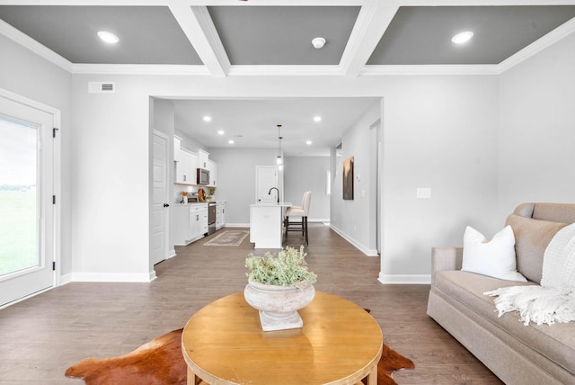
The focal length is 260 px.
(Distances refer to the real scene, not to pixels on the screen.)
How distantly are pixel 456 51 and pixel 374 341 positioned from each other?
3136 mm

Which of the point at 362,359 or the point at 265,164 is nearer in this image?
the point at 362,359

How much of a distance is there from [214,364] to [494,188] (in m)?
3.64

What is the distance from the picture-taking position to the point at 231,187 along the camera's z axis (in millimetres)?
8625

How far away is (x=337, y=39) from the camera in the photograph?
2623 mm

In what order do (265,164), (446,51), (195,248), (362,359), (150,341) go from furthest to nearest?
(265,164), (195,248), (446,51), (150,341), (362,359)

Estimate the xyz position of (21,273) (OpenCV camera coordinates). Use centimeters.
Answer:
(-267, 82, 264)

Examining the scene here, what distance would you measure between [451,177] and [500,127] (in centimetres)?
82

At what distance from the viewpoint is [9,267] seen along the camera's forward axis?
256 centimetres

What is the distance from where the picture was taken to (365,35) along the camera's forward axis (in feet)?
7.89

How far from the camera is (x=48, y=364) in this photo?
167 cm

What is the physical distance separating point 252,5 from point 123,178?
2.44 meters

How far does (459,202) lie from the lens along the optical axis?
3.21m

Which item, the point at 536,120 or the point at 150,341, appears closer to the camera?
the point at 150,341

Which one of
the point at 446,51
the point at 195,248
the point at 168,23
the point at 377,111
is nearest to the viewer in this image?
the point at 168,23

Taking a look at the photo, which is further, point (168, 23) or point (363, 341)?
point (168, 23)

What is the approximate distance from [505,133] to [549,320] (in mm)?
2583

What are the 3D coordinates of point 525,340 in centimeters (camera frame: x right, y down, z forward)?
(121, 75, 134)

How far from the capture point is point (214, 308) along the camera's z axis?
1446 millimetres

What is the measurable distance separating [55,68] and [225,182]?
18.9ft

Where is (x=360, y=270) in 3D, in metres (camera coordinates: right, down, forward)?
(1.03, 1.10, 3.71)

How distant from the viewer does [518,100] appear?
292 cm

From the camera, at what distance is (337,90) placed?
3256 mm
